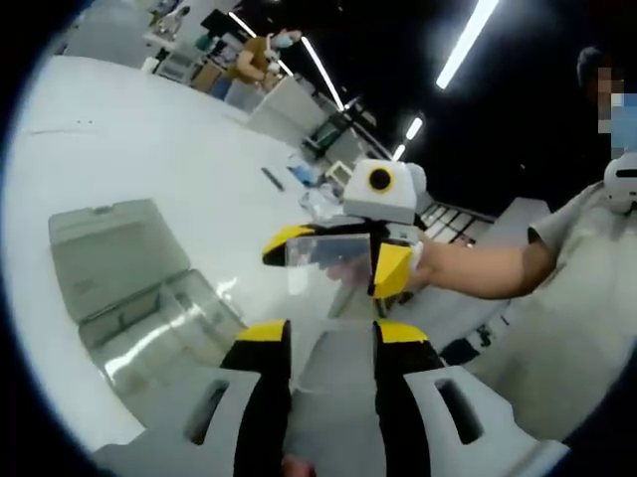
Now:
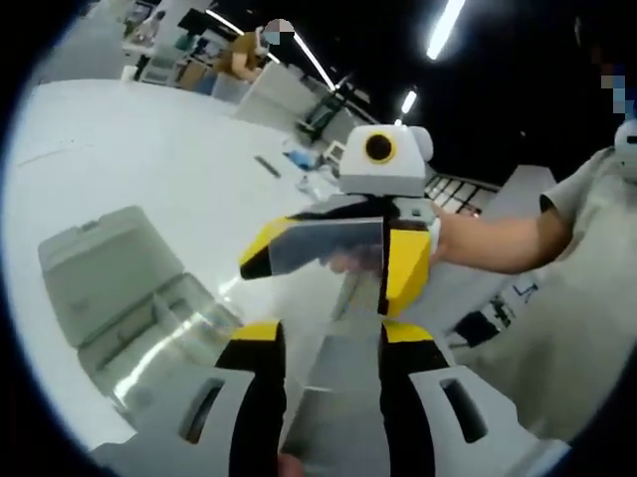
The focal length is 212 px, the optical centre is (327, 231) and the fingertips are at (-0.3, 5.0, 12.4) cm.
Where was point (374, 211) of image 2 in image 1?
[369, 230]
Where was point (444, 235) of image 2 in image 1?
[427, 258]
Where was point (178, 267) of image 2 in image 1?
[185, 263]
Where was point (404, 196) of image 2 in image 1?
[396, 222]
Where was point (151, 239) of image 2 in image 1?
[162, 233]
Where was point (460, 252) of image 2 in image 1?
[444, 276]
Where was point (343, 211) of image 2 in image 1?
[343, 228]
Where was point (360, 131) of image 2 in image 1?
[366, 164]
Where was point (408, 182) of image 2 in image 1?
[401, 211]
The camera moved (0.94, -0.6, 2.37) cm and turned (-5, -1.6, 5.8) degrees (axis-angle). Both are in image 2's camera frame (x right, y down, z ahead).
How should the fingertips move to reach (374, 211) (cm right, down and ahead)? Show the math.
Same point in image 1: (369, 230)
Lens distortion: small
With the camera's turn undone = (369, 230) rotated by (5, 1.6, -5.8) degrees = (374, 207)
Parallax in y = 207 − 211 = -4 px, too small to triangulate
Depth by eye ≈ 17.5 cm
Right of the camera = (x − centre x) × depth ÷ focal length = (374 − 327) × 17.5 ÷ 212 = 3.9 cm
Down from the camera = (y − centre y) × depth ÷ focal length = (211 − 231) × 17.5 ÷ 212 = -1.7 cm
From the fingertips = (right, down, depth) − fingertips = (3.9, -1.7, 17.5) − (-0.3, 5.0, 12.4) = (4.2, -6.7, 5.1) cm
Is that point where the fingertips would close? no
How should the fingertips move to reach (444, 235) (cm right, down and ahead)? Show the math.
Same point in image 1: (427, 258)
Lens distortion: too large to triangulate
Depth by eye ≈ 21.8 cm
Right of the camera ≈ 13.5 cm
Down from the camera ≈ 0.4 cm
From the fingertips = (right, down, depth) − fingertips = (13.5, 0.4, 21.8) − (-0.3, 5.0, 12.4) = (13.8, -4.6, 9.4) cm
Is that point where the fingertips would close? no
